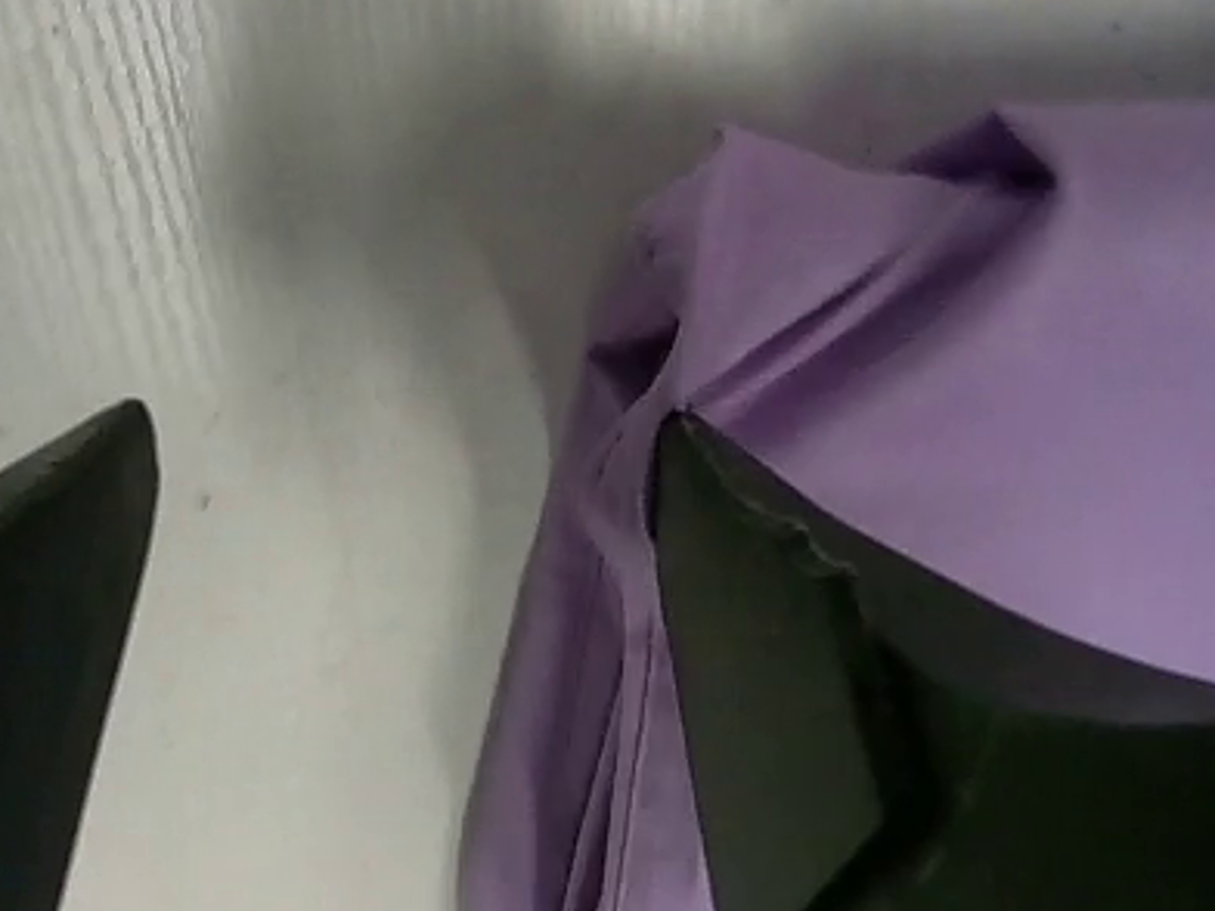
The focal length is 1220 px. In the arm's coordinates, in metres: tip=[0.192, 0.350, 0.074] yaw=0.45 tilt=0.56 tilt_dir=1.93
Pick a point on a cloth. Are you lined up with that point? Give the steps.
Cloth: at (1108, 357)
Spot straight below the gripper: (394, 281)
Offset right in the picture ~ 0.113 m
Offset up in the picture ~ -0.005 m
Picture right, in the arm's axes = (cos(yaw), sin(yaw)) = (cos(0.45), sin(0.45)) = (0.900, 0.435)
Picture up, in the arm's axes = (-sin(yaw), cos(yaw)) = (-0.435, 0.900)
Move = offset right * picture right + offset up * picture up = 0.113 * (0.900, 0.435) + (-0.005) * (-0.435, 0.900) = (0.104, 0.045) m
Goal = tip + move = (0.192, 0.350) + (0.104, 0.045) = (0.296, 0.395) m
Length of the move = sqrt(0.104**2 + 0.045**2) = 0.113 m
Lined up (within 0.02 m)? 0.113 >= 0.02, so no
